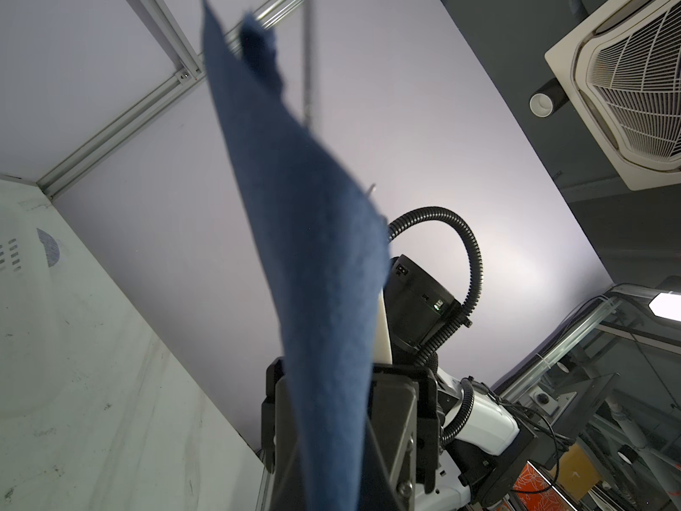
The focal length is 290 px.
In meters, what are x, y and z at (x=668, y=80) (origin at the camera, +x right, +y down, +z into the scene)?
(1.511, -0.752, 1.320)

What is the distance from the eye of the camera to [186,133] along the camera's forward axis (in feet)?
2.089

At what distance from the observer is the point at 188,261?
0.655 metres

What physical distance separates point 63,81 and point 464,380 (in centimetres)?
72.7

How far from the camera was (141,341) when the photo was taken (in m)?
0.543

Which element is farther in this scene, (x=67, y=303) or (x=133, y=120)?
(x=133, y=120)

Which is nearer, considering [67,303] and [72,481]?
[72,481]

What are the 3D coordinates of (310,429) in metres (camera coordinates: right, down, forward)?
(-0.007, 0.038, 0.068)

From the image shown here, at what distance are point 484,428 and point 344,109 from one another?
624 mm

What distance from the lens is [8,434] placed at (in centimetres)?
29.6

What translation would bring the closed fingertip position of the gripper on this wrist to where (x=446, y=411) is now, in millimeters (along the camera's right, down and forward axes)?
(103, 91, 185)

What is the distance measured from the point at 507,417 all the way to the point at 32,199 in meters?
0.839

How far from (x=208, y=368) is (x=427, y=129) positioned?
0.738m

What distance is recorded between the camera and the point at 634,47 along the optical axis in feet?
4.476

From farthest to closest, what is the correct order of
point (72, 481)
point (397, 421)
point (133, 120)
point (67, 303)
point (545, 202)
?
1. point (545, 202)
2. point (133, 120)
3. point (67, 303)
4. point (72, 481)
5. point (397, 421)

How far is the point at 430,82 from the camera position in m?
0.680

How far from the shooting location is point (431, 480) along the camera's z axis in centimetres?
16.7

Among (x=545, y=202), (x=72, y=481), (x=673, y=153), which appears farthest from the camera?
(x=673, y=153)

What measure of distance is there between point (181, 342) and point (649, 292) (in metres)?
1.079

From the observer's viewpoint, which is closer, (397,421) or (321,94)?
(397,421)

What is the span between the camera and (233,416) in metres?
0.683

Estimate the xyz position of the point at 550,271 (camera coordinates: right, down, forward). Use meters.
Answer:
(0.540, 0.039, 0.741)

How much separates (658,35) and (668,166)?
0.611 m

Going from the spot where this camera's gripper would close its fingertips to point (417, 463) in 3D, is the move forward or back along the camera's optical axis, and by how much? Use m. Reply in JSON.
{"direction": "forward", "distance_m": 0.072}

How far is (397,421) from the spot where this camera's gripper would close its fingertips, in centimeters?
4.6

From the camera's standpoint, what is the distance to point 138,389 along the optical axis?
468 millimetres

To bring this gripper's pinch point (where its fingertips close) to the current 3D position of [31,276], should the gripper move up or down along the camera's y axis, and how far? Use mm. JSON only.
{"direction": "up", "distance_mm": 28}
